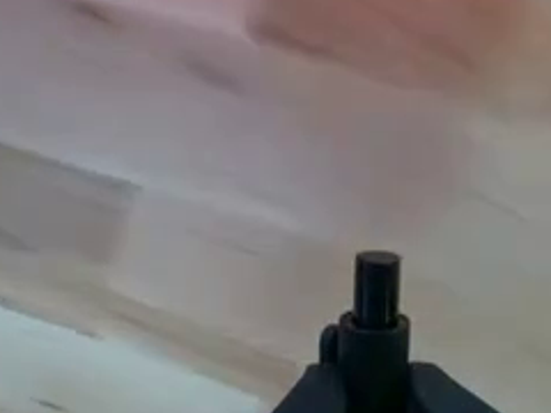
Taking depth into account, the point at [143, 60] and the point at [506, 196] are 10.0 cm apart.
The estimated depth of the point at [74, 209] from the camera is 20.6 cm.
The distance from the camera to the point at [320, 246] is 19.3 cm.
